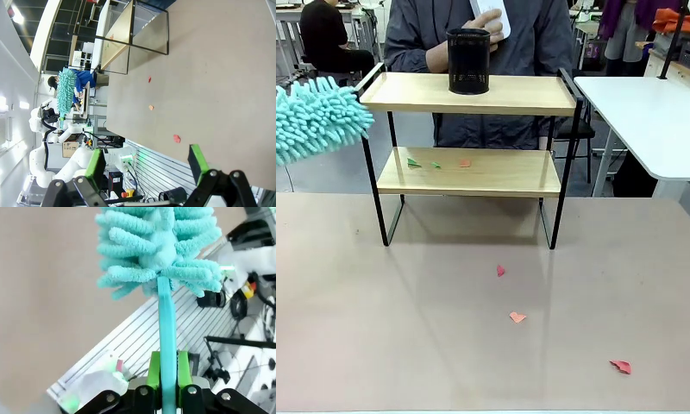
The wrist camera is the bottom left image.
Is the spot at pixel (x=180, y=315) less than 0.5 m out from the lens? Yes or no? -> No
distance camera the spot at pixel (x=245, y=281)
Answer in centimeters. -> 97.1 cm
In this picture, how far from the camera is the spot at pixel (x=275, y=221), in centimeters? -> 145.8 cm
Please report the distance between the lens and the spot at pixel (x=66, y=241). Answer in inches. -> 17.0 in
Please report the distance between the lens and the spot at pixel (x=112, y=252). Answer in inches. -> 5.1 in
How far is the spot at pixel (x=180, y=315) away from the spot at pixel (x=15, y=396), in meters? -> 0.642 m
